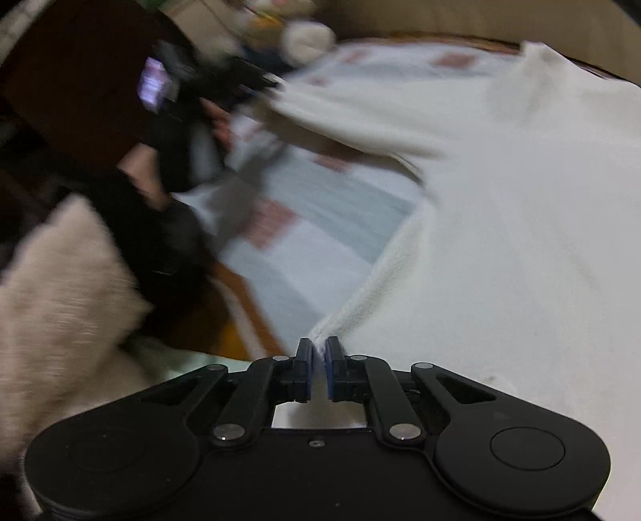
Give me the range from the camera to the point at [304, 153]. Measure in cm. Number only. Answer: 36.1
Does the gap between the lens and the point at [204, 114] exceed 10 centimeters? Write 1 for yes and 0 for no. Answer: 1
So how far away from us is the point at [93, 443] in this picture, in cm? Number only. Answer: 4.2
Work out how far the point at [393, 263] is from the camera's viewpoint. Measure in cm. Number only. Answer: 18.2
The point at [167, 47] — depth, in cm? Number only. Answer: 22.5
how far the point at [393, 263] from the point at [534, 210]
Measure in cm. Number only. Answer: 11.7
